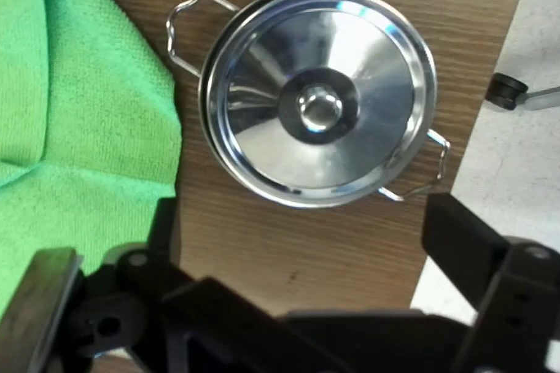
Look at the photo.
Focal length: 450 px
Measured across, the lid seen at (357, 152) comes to 11.6 cm.
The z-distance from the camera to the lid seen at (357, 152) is 23.2 cm.
